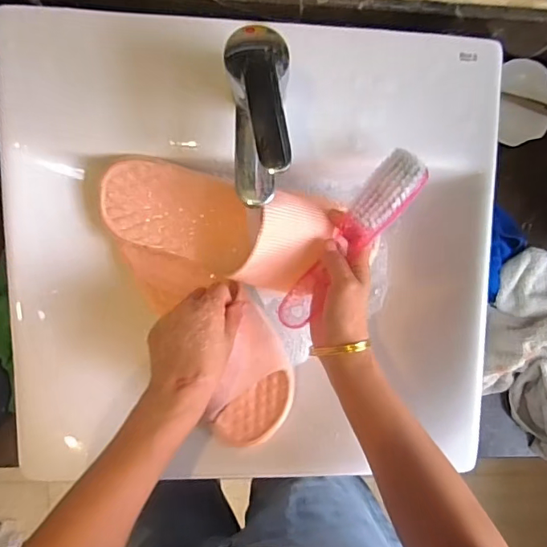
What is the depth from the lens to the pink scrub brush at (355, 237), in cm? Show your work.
Opposite edges: (417, 157), (280, 322)
Actual size across the view ~ 19.8 cm
Apparent size = sqrt((417 - 280)**2 + (322 - 157)**2) = 214 px
Focal length ~ 470 px
Depth = focal length * actual size / apparent size = 470 * 19.8 / 214 = 43.5 cm
